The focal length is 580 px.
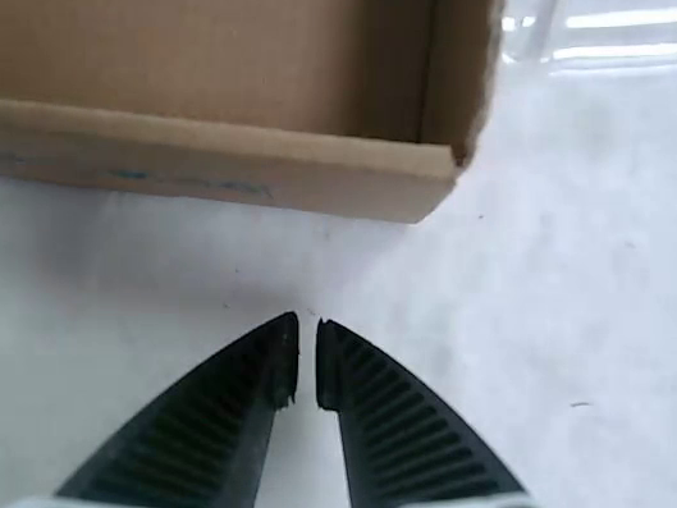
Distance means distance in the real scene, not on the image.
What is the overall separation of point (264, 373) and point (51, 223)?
0.09 m

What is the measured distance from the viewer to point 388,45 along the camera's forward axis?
177 mm

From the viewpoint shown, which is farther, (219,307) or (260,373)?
(219,307)

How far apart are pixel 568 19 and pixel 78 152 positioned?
0.14m

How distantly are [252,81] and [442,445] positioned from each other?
123 mm

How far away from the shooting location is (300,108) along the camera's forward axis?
17.4cm

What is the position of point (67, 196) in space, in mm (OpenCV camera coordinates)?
(-79, -17, 169)

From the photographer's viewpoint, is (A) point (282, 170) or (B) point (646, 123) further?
(B) point (646, 123)

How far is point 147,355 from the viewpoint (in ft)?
0.53

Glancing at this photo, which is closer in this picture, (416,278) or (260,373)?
(260,373)

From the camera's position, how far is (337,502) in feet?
0.52

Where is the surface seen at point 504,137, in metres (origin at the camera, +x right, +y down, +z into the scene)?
(0.049, -0.034, 0.173)

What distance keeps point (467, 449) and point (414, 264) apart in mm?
78

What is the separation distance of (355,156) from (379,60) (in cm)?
7.9

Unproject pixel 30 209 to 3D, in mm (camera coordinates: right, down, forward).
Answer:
(-90, -13, 169)

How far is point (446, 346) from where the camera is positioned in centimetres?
16.4

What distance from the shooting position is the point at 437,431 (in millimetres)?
99

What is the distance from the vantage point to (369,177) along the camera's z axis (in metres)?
0.12

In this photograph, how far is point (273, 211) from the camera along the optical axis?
0.17 m

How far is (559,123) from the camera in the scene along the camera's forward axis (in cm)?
17.3
